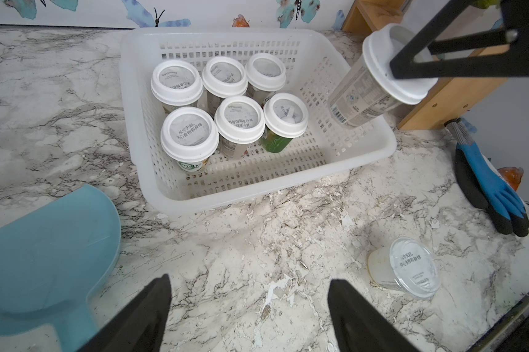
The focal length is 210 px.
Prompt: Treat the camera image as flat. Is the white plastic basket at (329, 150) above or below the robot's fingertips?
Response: Above

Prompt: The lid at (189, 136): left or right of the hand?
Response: Left

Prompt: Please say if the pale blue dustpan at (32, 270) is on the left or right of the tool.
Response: Left

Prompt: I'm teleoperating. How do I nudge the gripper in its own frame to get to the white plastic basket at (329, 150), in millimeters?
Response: Right by 145 millimeters; down by 49 millimeters; forward by 287 millimeters

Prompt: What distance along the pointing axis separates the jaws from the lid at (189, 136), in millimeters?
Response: 181 millimeters

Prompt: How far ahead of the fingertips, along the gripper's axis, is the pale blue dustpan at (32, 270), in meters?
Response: 0.097 meters

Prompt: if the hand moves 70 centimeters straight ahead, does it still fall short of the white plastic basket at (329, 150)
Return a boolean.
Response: False

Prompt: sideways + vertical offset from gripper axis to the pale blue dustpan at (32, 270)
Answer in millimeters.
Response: Left by 243 millimeters; down by 109 millimeters

